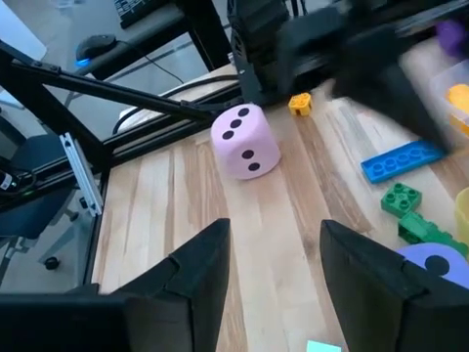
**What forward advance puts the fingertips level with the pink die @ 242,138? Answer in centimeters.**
31.5 centimeters.

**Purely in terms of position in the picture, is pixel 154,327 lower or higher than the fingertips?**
Lower.

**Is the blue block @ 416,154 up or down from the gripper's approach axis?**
Down.

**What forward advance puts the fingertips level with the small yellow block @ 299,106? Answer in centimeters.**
42.0 centimeters.

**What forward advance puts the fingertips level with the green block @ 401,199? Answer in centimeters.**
22.6 centimeters.

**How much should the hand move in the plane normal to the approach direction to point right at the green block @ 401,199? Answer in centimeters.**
Right by 16.0 centimeters and down by 9.1 centimeters.

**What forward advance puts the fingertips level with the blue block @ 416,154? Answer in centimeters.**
27.9 centimeters.

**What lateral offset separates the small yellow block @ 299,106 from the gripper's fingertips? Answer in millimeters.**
Right by 71 millimeters.

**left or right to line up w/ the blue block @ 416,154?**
Right.

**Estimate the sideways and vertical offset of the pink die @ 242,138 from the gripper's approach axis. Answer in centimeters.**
Left by 1.8 centimeters and down by 4.3 centimeters.

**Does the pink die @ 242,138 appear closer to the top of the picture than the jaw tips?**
Yes.

